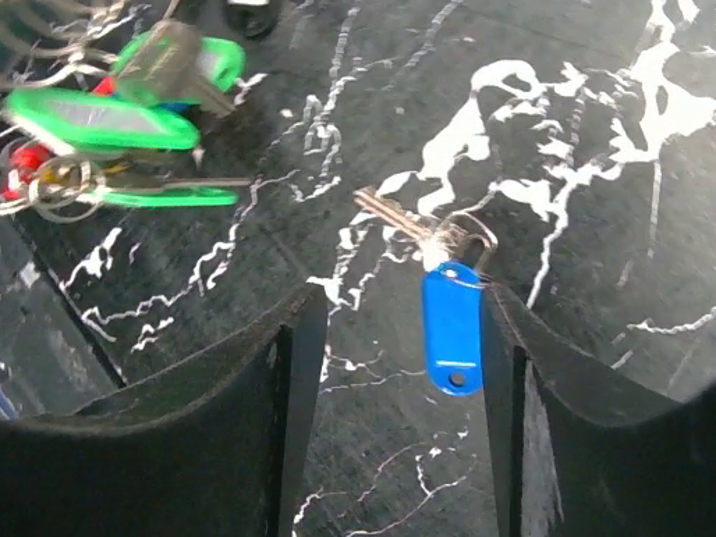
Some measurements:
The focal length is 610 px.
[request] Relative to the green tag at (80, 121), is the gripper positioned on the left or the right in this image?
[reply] right
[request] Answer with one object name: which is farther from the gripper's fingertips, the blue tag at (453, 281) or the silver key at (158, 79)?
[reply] the silver key
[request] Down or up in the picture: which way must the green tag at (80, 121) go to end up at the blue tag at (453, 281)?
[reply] down
